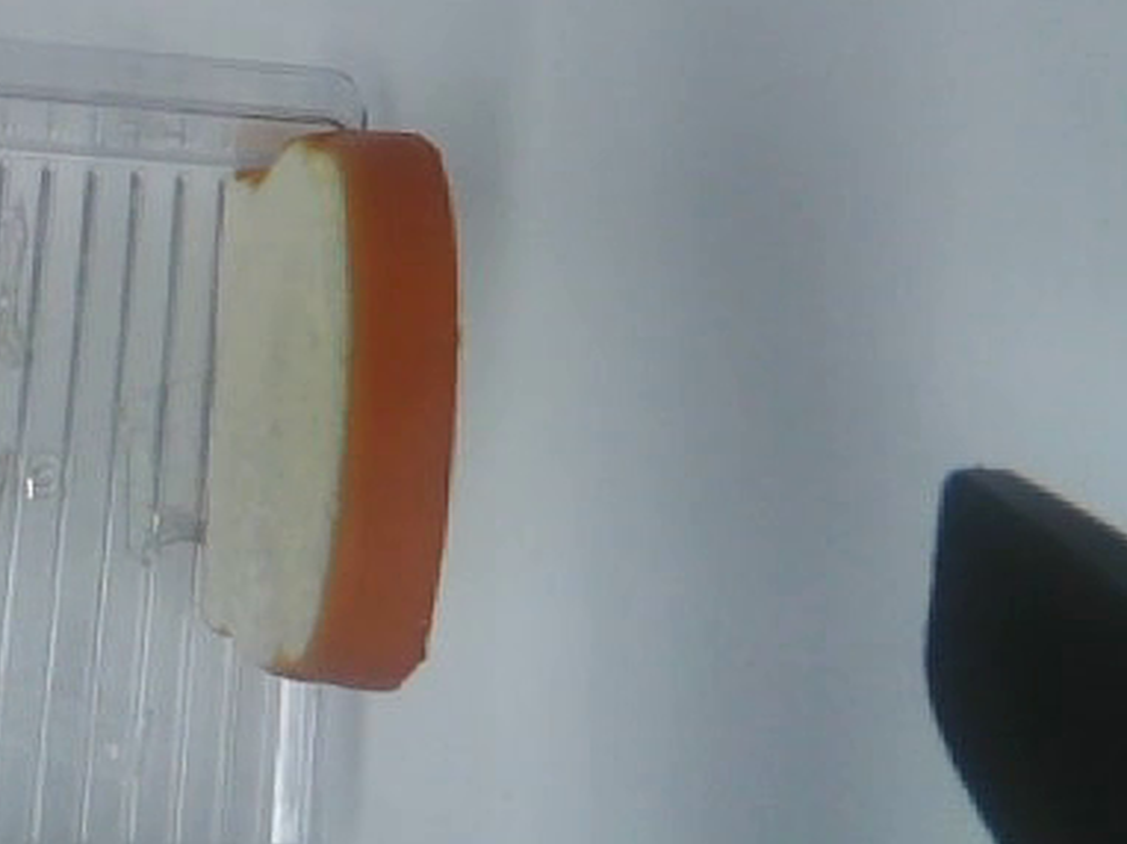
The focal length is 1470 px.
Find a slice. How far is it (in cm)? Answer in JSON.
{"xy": [337, 311], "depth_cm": 24.4}
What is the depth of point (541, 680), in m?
0.377
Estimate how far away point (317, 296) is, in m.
0.258
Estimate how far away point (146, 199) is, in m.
0.374
